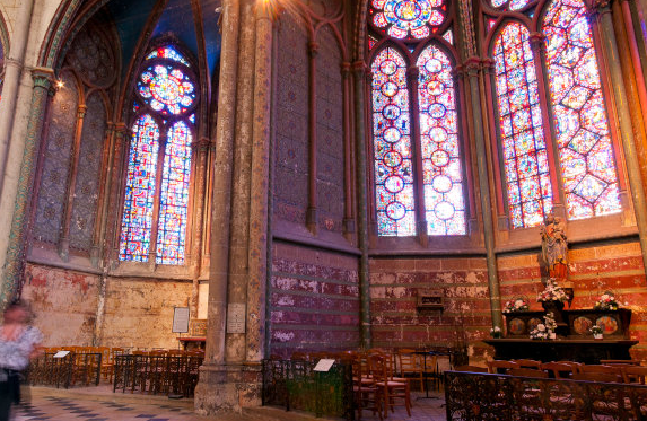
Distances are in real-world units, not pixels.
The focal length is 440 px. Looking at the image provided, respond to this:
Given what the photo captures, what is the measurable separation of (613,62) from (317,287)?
919cm

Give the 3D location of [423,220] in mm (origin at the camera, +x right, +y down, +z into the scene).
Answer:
(3057, 340, 13646)

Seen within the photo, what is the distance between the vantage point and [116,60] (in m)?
17.6

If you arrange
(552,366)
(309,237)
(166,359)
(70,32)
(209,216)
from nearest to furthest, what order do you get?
(552,366) < (166,359) < (309,237) < (70,32) < (209,216)

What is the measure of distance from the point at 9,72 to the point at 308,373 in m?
12.0

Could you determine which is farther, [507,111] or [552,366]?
[507,111]

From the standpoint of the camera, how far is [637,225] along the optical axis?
407 inches

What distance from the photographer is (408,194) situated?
14.1 metres

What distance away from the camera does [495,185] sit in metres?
13.2

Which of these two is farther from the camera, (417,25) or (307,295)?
(417,25)

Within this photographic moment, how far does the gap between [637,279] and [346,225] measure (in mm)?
7115

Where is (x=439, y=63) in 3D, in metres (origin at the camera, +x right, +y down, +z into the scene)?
(3.85, -4.88, 15.11)

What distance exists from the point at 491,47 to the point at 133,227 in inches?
566

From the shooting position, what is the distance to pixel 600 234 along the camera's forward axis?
10852mm

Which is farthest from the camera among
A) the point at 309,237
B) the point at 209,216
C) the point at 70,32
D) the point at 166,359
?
the point at 209,216

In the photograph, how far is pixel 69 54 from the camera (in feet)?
51.5

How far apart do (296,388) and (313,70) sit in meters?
9.36

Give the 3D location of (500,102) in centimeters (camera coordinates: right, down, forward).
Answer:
(537, -327, 1382)

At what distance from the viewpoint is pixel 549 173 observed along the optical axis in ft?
40.3

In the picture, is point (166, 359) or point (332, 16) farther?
point (332, 16)

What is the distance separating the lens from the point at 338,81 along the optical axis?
560 inches

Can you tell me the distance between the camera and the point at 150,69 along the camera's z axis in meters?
18.7

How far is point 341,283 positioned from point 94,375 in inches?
288
